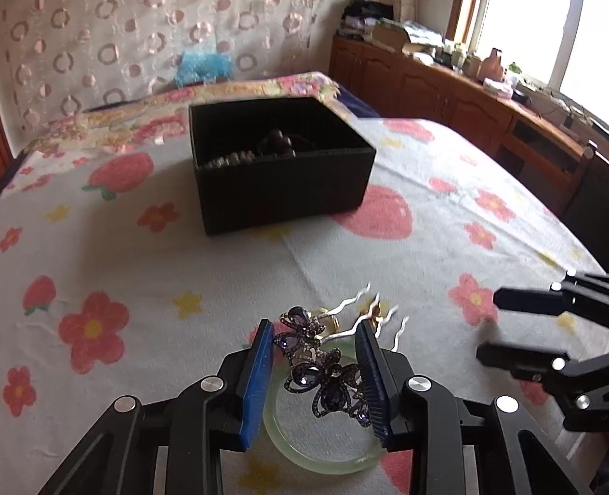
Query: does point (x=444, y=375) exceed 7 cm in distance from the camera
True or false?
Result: True
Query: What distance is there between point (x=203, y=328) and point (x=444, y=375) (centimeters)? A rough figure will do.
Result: 14 cm
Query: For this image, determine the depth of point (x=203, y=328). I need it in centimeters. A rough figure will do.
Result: 15 cm
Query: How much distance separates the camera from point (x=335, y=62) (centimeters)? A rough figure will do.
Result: 192 cm
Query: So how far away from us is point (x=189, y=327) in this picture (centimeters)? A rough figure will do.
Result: 15 cm
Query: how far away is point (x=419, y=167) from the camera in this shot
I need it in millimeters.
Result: 306 mm
